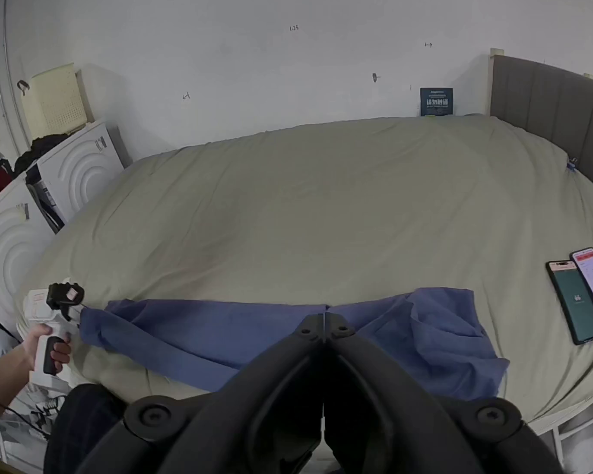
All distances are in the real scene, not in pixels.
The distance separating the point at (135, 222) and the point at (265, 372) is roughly 778 mm.
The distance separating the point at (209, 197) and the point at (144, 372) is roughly 491 mm.
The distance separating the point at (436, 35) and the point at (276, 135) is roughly 895 mm.
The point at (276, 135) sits 993 mm from the camera.
